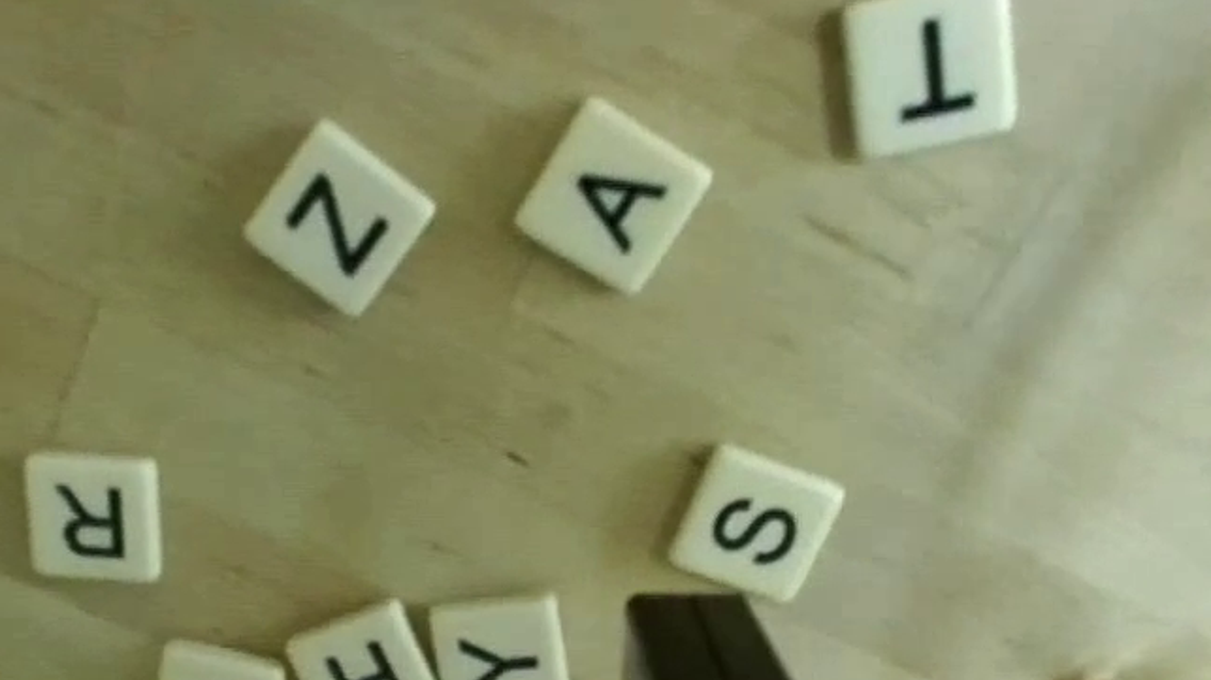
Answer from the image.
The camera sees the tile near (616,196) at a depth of 0.176 meters.
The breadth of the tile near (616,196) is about 0.019 meters.
